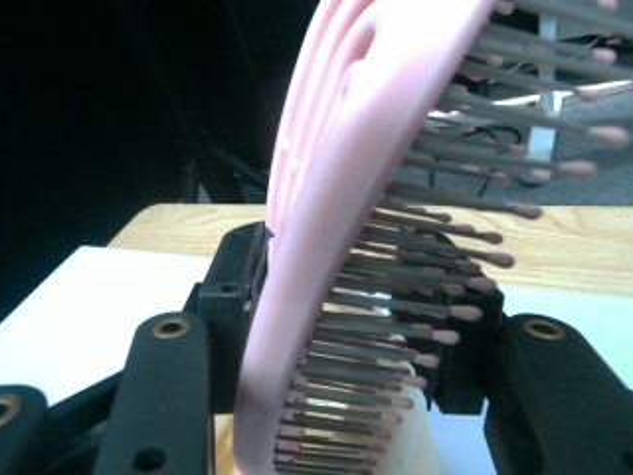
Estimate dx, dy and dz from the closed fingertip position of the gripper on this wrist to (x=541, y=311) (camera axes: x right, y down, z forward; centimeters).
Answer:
(11.4, 3.2, 11.6)

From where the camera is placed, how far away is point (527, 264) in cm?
28.1

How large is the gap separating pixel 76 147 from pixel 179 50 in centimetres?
40.9

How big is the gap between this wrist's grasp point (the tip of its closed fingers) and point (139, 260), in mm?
321

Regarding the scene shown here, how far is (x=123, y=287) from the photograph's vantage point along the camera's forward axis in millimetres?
360

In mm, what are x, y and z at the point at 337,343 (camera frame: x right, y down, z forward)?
(3, 18, 74)

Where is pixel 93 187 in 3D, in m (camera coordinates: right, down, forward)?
(-0.616, -0.140, 1.150)

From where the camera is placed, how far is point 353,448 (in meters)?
0.084

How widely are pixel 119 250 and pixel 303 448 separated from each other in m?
0.381

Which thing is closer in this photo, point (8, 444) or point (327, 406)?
point (8, 444)

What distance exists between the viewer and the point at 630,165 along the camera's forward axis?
1.184 m

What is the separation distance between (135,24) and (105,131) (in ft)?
0.967

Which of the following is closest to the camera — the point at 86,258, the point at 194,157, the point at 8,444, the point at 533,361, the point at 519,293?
the point at 8,444

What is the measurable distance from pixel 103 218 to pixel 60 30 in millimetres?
492

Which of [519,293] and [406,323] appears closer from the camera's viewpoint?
[406,323]

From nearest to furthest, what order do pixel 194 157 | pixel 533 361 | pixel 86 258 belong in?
1. pixel 533 361
2. pixel 86 258
3. pixel 194 157

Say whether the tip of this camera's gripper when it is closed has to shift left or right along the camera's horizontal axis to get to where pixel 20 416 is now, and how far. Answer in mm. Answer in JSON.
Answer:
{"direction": "left", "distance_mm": 38}

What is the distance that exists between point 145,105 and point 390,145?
139.2cm

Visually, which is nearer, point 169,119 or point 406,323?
point 406,323

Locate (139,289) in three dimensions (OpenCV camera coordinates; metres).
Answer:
(-0.148, 0.044, 0.351)

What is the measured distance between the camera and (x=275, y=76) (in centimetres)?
128.7

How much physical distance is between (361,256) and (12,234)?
116.8 centimetres

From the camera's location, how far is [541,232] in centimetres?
29.7

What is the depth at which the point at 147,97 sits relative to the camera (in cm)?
126.9

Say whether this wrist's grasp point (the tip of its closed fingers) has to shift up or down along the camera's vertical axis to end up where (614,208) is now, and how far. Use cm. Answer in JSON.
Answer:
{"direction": "up", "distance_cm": 2.5}

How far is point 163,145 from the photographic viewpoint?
53.35 inches

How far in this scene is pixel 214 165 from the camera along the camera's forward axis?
1403mm
